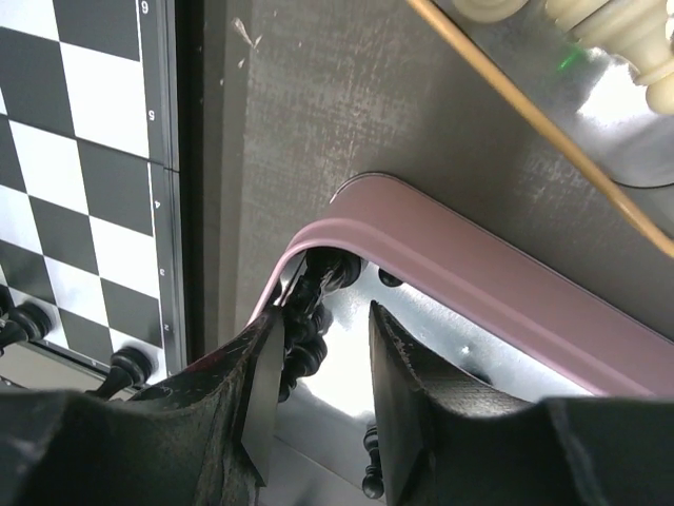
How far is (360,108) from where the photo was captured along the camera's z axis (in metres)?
0.148

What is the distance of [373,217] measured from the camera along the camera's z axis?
123mm

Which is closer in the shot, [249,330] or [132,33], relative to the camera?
[249,330]

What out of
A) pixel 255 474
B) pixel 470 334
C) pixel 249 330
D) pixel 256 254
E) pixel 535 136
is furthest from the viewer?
pixel 256 254

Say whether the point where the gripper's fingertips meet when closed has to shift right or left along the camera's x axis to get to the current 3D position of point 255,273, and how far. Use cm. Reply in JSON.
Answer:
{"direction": "left", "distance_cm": 3.6}

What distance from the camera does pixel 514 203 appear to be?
147 millimetres

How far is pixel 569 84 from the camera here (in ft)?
0.404

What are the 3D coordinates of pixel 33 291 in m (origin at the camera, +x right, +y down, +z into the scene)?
(-0.174, 0.020, 0.233)

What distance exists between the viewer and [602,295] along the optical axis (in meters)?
0.152

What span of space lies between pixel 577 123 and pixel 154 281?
0.606 feet

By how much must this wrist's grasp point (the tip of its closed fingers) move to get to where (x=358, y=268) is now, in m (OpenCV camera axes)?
(0.012, -0.015, 0.015)

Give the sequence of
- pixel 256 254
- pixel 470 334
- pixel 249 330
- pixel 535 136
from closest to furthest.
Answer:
pixel 249 330 < pixel 535 136 < pixel 470 334 < pixel 256 254

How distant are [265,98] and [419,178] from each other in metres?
0.066

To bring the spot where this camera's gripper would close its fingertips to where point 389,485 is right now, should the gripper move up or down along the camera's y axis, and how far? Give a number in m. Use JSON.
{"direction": "down", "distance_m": 0.034}

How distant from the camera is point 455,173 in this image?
14.9 cm

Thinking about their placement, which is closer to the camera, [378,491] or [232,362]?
[232,362]

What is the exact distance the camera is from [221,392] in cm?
7.2

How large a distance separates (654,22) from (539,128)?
0.043m

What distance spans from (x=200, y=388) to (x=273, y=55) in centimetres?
12.2

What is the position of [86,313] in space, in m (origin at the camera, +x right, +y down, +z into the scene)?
(-0.139, 0.032, 0.227)

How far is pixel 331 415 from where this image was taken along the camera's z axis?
229 millimetres

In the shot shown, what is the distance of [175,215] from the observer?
0.173 m

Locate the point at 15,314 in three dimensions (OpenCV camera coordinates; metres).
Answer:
(-0.184, 0.033, 0.234)

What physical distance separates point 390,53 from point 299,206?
0.069m

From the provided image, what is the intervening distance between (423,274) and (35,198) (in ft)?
0.622

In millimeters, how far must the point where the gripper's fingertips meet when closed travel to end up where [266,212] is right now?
59
